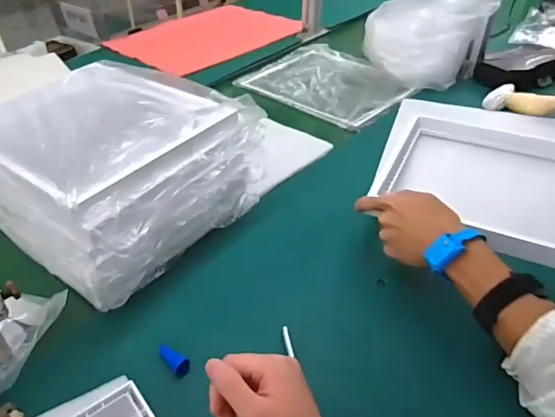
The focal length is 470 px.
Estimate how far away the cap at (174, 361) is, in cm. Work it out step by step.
Opposite edges: (159, 350), (188, 371)
Physical size ≈ 4.0 cm
Size in pixels = √((188 - 159)² + (371 - 350)²) = 36 px
Depth = focal length × physical size / size in pixels = 470 × 4.0 / 36 = 52.2 cm
